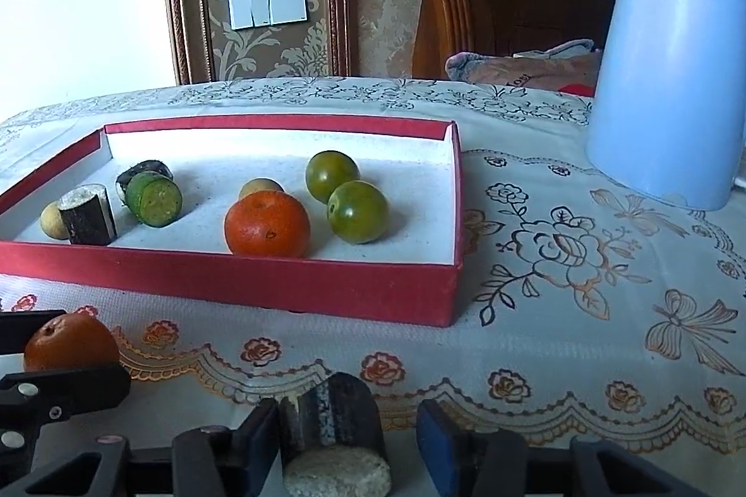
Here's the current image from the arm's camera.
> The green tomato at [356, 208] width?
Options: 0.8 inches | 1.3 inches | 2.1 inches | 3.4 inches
1.3 inches
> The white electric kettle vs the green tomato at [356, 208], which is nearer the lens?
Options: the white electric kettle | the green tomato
the green tomato
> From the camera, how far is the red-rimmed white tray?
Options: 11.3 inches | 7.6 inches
7.6 inches
